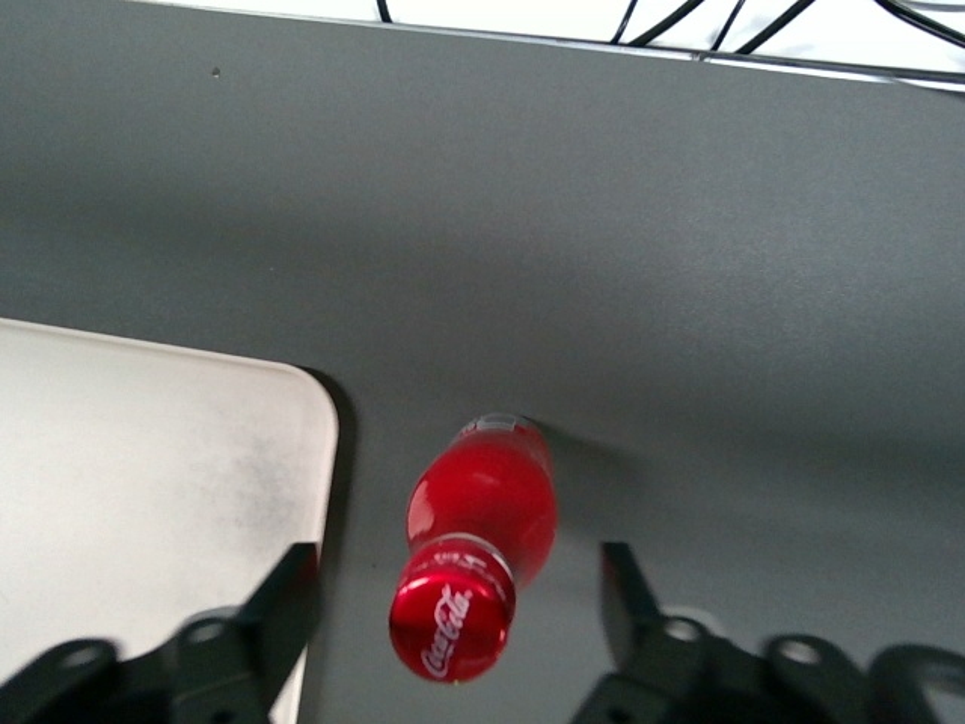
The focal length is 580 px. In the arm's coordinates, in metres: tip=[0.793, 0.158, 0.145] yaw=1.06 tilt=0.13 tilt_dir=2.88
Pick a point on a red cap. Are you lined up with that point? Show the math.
Red cap: pixel (453, 622)
Spot straight below the gripper: (452, 562)
Error right in the picture ≈ 0.004 m
Error up in the picture ≈ 0.002 m
Picture right, in the arm's axes = (cos(yaw), sin(yaw)) = (cos(1.06), sin(1.06)) = (0.489, 0.872)
Picture up, in the arm's axes = (-sin(yaw), cos(yaw)) = (-0.872, 0.489)
Move = error right × picture right + error up × picture up = 0.004 × (0.489, 0.872) + 0.002 × (-0.872, 0.489) = (0.000, 0.004) m
New position = tip + move = (0.793, 0.158) + (0.000, 0.004) = (0.793, 0.162) m
Distance to move = √(0.000² + 0.004²) = 0.004 m
Lined up (within 0.02 m)? 0.004 < 0.02, so yes
